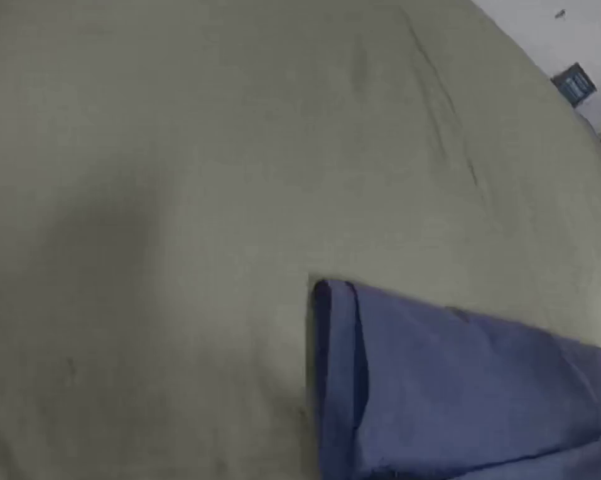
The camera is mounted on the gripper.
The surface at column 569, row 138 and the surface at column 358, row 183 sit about 730 millimetres from each other.
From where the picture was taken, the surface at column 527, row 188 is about 338 millimetres away.
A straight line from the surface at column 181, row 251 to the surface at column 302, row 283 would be 55 millimetres long.
